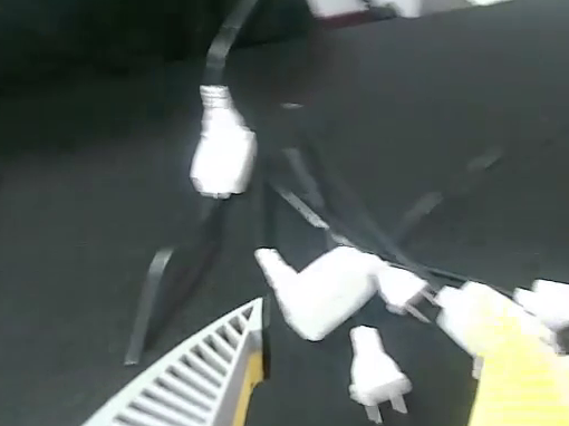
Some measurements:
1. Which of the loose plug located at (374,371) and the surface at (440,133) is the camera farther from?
the surface at (440,133)
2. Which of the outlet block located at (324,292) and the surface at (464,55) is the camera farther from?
the surface at (464,55)
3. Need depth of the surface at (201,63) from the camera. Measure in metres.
0.425 m
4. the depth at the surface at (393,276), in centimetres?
27.7 cm
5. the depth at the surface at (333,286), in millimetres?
258 mm
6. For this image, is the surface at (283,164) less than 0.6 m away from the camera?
yes
